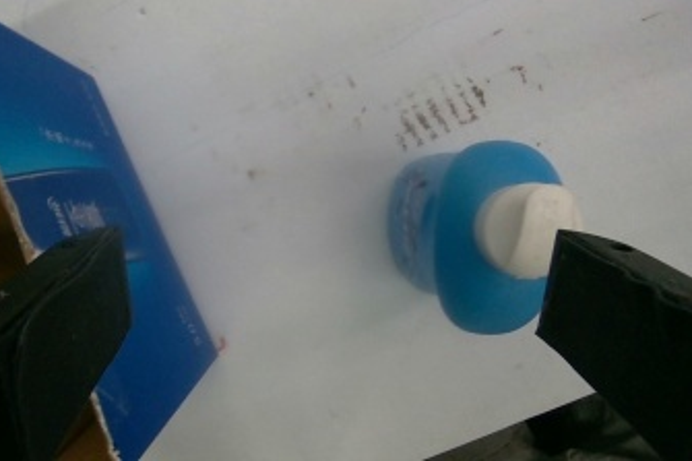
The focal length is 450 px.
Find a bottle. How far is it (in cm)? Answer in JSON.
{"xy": [482, 205], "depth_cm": 16.4}
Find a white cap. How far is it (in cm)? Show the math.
Position in the image: (529, 209)
Edge pixels: (494, 266), (557, 184)
Size in pixels = √((557 − 494)² + (266 − 184)²) = 103 px
True size ≈ 3.4 cm
Distance from the camera = focal length × true size ÷ size in pixels = 450 × 3.4 ÷ 103 = 14.9 cm
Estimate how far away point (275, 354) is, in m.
0.353
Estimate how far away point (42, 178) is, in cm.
22.8
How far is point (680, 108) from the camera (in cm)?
32.0
